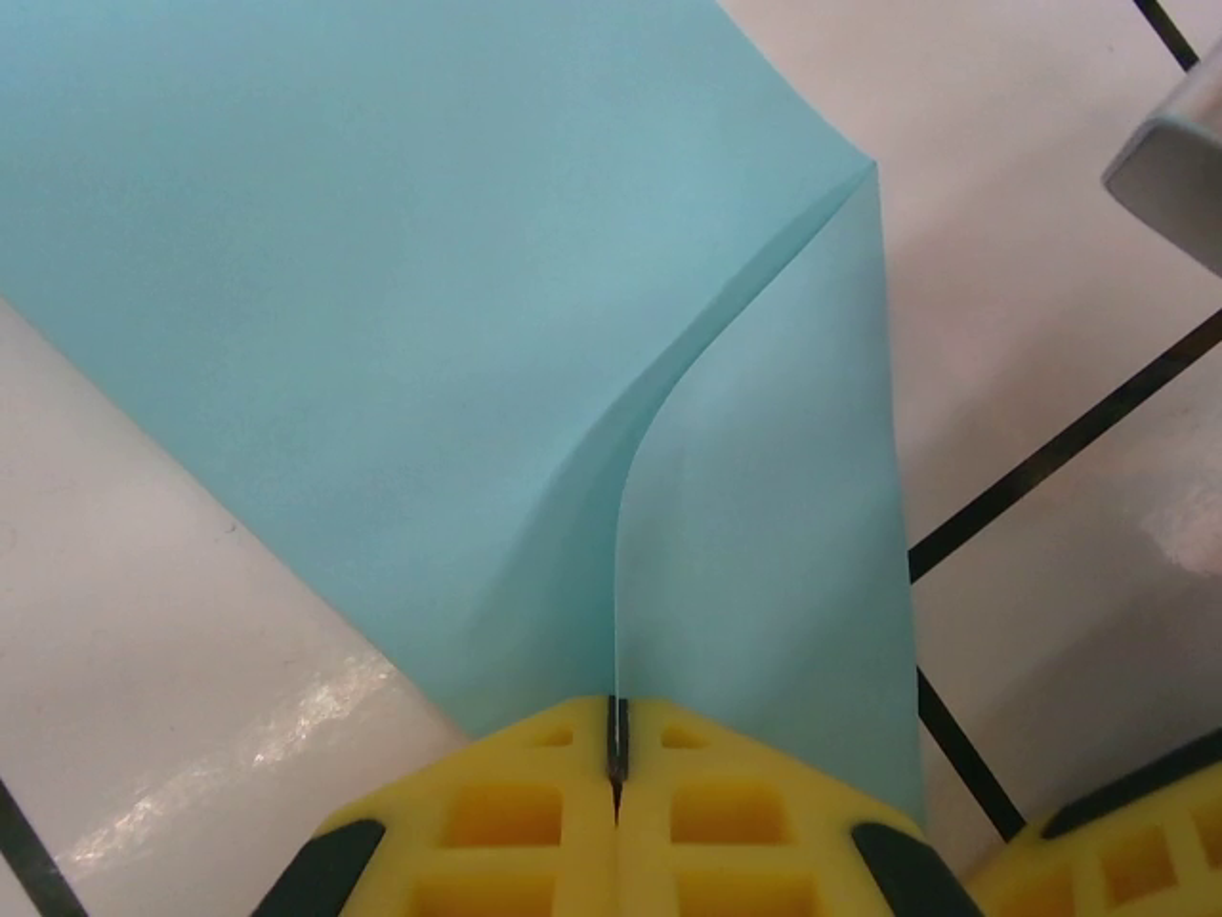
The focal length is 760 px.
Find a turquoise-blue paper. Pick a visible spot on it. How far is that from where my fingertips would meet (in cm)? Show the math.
Where the fingertips would meet: at (618, 738), depth ≈ 9.4 cm
Turquoise-blue paper: at (493, 297), depth ≈ 10.2 cm
Ahead = object depth − fingertip depth = 10.2 − 9.4 = 0.8 cm
Right of the fingertips ≈ -1.7 cm
Down from the fingertips ≈ -5.6 cm
Straight-line distance = √(ahead² + right² + down²) = √(0.8² + (-1.7)² + (-5.6)²) = 5.9 cm
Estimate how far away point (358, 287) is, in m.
0.10
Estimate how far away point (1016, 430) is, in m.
0.11
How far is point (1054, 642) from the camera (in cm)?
10.6
